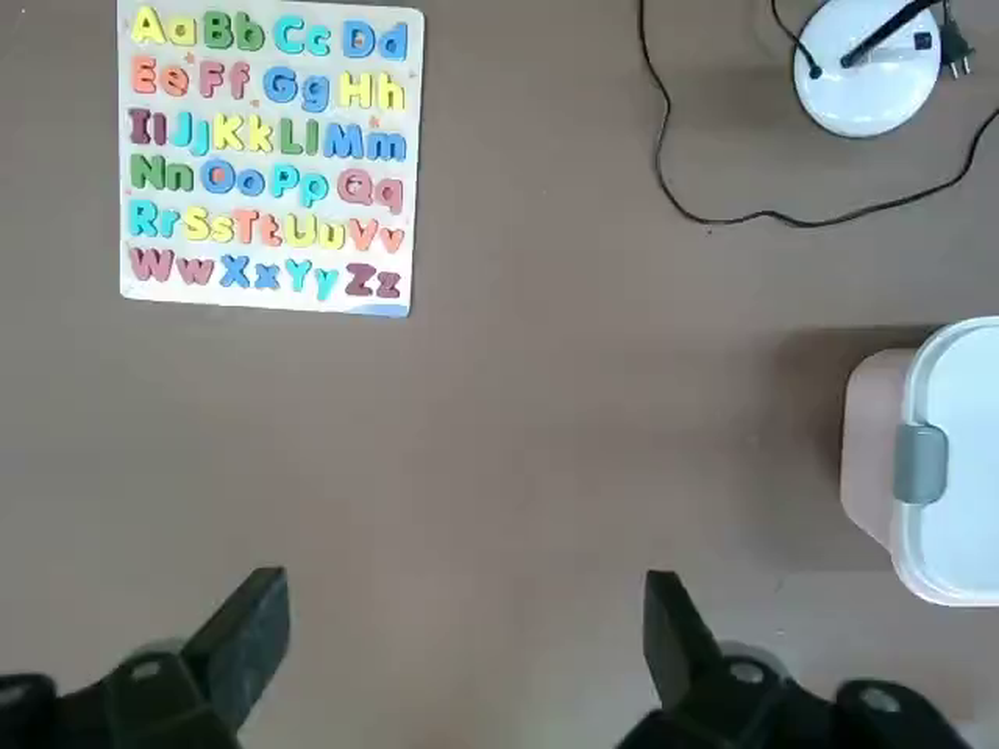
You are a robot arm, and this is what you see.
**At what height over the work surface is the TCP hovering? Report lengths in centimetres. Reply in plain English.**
The fingertips are 49.0 centimetres off the work surface.

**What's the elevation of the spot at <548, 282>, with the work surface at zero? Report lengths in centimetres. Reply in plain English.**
Relative to the work surface, the height of the spot at <548, 282> is 0.0 centimetres.

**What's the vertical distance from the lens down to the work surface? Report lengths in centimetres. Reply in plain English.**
The lens's height over the work surface is 63.7 centimetres.

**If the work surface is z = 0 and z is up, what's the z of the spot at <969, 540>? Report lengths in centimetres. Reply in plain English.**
The spot at <969, 540> is 15.8 centimetres above the work surface.

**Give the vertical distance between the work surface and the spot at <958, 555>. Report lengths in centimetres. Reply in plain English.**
Measured up from the work surface, the spot at <958, 555> is at 15.8 centimetres.

